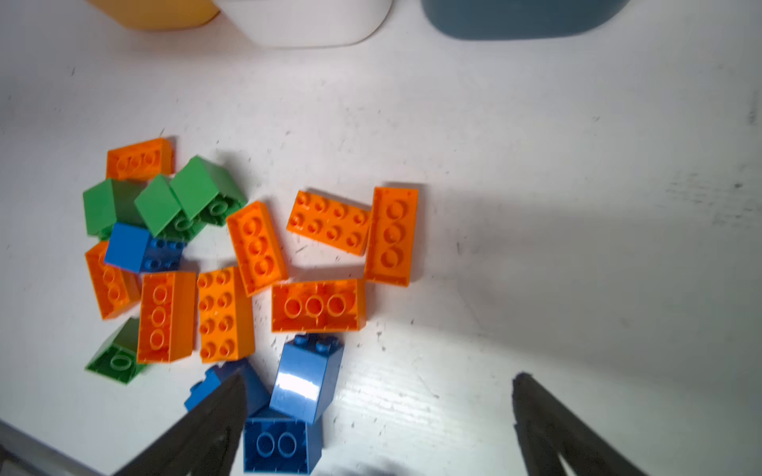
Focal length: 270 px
<question>Starting from the middle of the photo, should the arm slide right or left to avoid the blue brick at x=139, y=253?</question>
<answer>Right.</answer>
<question>For the shortest reach from an image edge to the orange brick at x=250, y=225, should the arm enter from the right or left edge?</question>
<answer>Left.</answer>
<question>Would cropping away the right half of this picture keep the blue brick at x=139, y=253 in view?</question>
<answer>Yes.</answer>
<question>When handing tools across in bottom-to-top image order, which of the blue brick at x=139, y=253 or the blue lego at x=310, y=359 passes over last?</question>
<answer>The blue brick.</answer>
